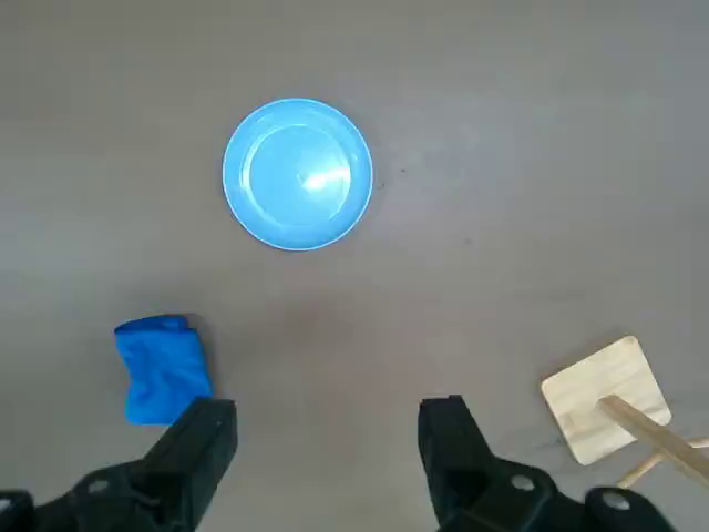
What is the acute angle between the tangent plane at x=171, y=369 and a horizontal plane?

3 deg.

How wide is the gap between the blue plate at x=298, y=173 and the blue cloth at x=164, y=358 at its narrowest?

15cm.

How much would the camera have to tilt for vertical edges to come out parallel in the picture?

82 deg.

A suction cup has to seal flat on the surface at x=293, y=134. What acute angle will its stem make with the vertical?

1 deg.

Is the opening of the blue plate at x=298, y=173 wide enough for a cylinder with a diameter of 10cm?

Yep.

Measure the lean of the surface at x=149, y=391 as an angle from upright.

70 deg.

